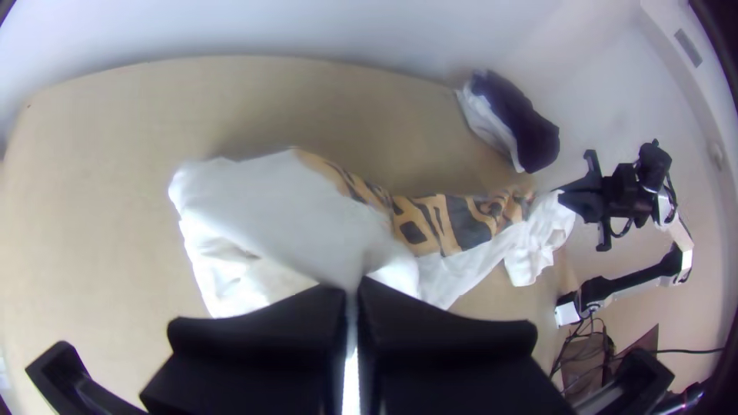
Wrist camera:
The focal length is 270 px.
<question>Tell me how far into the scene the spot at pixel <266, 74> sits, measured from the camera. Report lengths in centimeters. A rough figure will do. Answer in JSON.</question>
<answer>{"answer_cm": 35}</answer>
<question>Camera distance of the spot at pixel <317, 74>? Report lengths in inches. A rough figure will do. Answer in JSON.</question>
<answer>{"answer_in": 16}</answer>
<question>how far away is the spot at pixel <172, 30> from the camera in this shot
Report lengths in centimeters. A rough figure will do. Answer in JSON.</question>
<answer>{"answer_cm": 36}</answer>
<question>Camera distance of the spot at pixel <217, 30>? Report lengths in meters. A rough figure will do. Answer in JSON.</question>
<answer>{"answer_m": 0.42}</answer>
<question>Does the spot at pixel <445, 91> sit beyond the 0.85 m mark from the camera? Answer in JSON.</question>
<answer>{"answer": false}</answer>
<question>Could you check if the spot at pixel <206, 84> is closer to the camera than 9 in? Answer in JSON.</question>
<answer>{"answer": false}</answer>
